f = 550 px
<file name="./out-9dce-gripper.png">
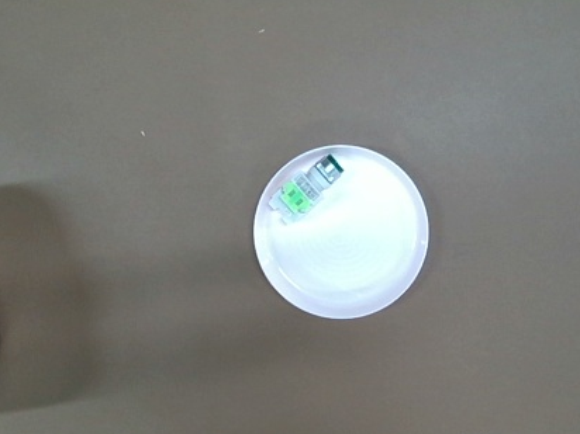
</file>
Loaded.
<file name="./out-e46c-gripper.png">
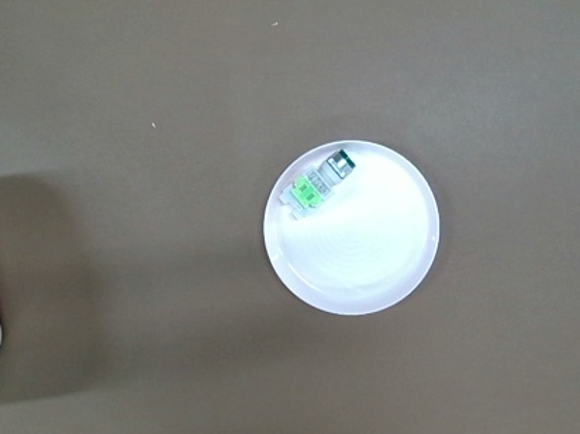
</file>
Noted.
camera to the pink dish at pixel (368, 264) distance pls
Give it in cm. Close to 58.1 cm.
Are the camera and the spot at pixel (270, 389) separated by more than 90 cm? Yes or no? no
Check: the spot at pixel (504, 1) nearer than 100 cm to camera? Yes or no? yes
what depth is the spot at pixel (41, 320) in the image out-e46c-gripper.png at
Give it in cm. 63.8 cm, roughly.
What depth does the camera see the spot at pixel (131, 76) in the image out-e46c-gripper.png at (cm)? 60.4 cm or so.
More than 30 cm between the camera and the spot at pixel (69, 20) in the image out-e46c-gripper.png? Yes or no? yes
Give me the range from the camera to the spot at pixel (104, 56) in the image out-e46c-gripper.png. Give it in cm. About 60.6 cm.
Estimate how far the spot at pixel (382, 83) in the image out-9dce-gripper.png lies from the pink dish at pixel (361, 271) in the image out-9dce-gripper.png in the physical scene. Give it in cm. The distance is about 20.0 cm.
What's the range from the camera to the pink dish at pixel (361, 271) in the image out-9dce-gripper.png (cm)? Estimated at 58.3 cm.
